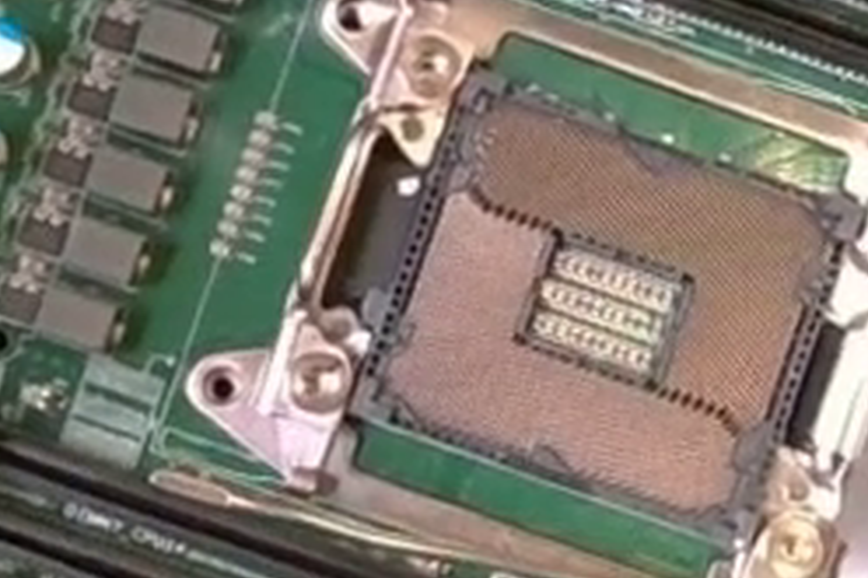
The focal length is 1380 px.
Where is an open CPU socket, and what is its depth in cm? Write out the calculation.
Position in the image: (596, 303)
Endpoints: (514, 570), (683, 54)
Size in pixels = √((683 − 514)² + (570 − 54)²) = 543 px
Actual size ≈ 7.8 cm
Depth = focal length × actual size / size in pixels = 1380 × 7.8 / 543 = 19.8 cm
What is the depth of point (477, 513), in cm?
19.5
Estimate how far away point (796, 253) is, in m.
0.194
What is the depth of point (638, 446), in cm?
19.4
